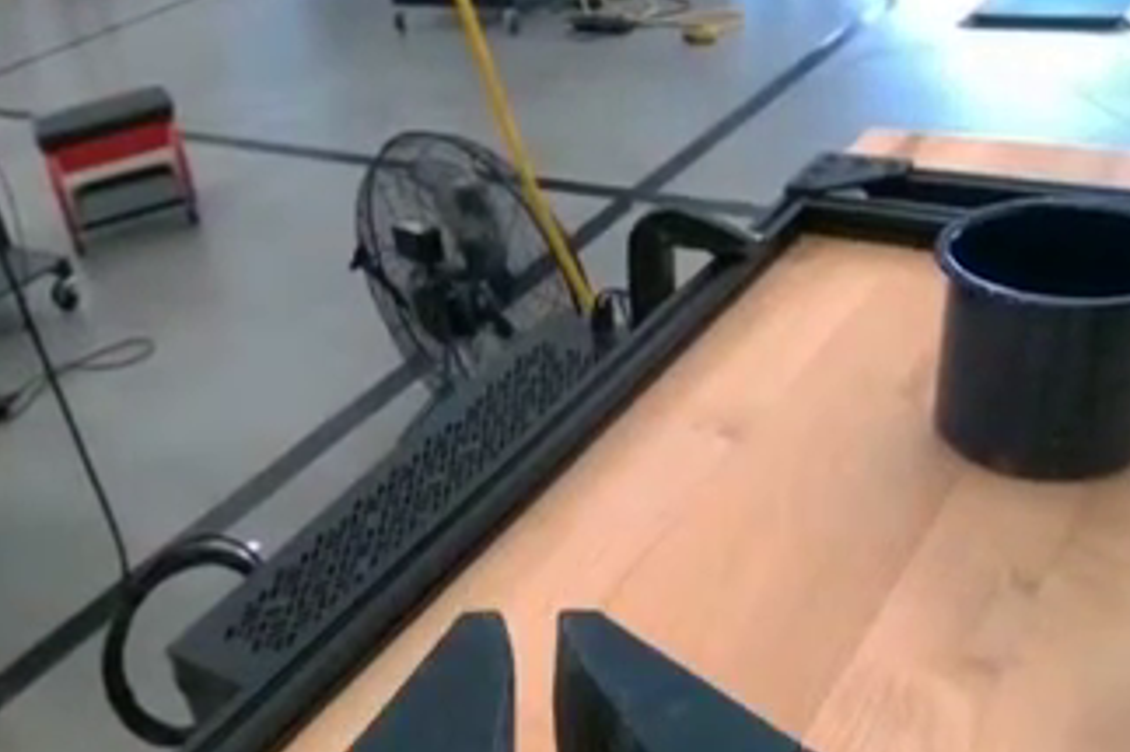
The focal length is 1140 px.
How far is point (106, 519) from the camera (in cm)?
214.1
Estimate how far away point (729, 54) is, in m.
3.808
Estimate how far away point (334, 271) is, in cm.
292.9
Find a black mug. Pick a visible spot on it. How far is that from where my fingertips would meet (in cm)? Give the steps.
Where the fingertips would meet: pixel (524, 647), depth ≈ 11.0 cm
Black mug: pixel (1065, 313), depth ≈ 43.7 cm
Ahead = object depth − fingertip depth = 43.7 − 11.0 = 32.7 cm
Right of the fingertips ≈ 24.0 cm
Down from the fingertips ≈ -7.2 cm
Total distance = √(ahead² + right² + down²) = √(32.7² + 24.0² + (-7.2)²) = 41.2 cm
